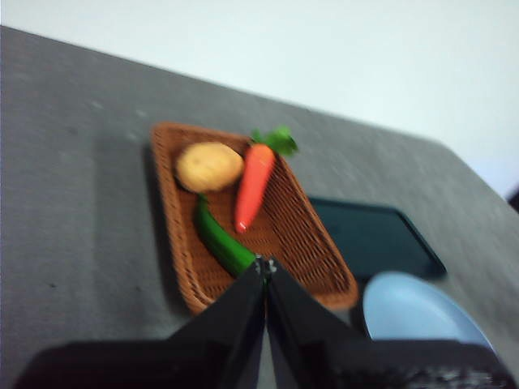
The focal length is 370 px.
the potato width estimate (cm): 6.4
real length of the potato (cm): 9.1
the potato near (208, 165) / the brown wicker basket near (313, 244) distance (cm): 16.0
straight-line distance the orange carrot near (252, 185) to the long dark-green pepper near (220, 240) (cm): 10.2
